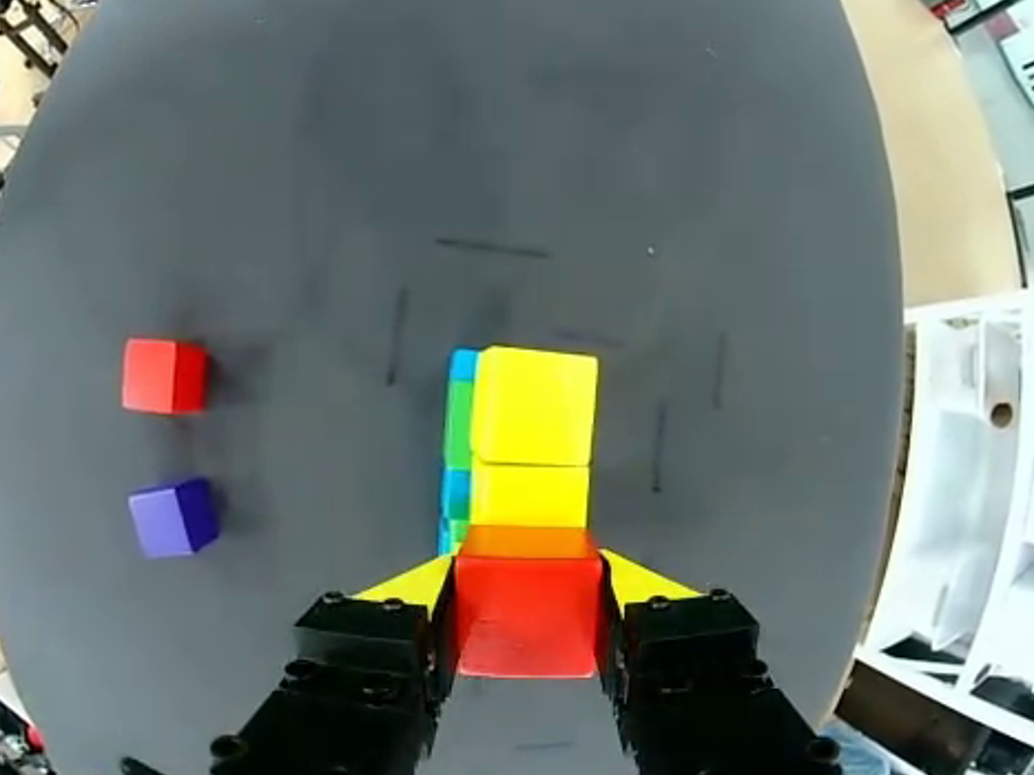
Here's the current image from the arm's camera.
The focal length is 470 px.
- left or right: which way does the red cube at (162, 373) go to reach the yellow cube at (536, 395)?
= right
- To head to the small purple cube at (171, 514), should the red cube at (162, 373) move down or up in the image?
= down
- So in this shot, is the yellow cube at (536, 395) right or left of the small purple cube at (171, 514)?
= right
- Would you say the yellow cube at (536, 395) is narrower than 20 mm? Answer yes or no.
= No.
